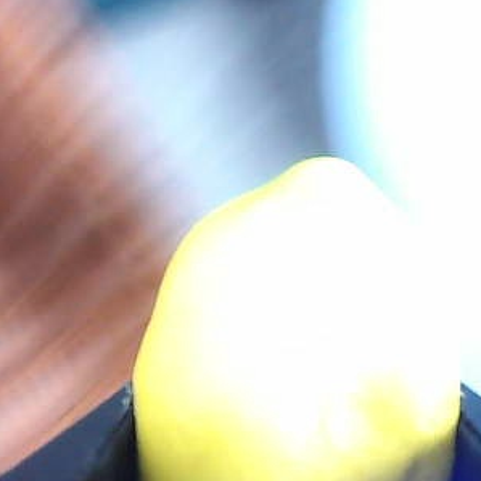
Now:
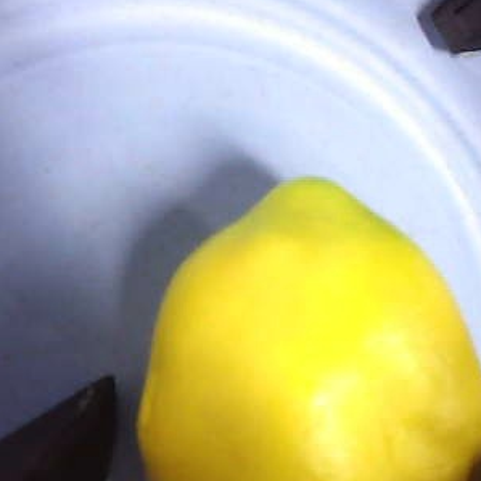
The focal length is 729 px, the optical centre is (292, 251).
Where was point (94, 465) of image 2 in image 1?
on the gripper
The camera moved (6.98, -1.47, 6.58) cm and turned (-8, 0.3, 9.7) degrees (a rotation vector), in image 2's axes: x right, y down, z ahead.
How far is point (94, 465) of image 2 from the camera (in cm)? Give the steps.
In image 1: it moves with the camera, so can't triangulate
Estimated depth ≈ 11.3 cm
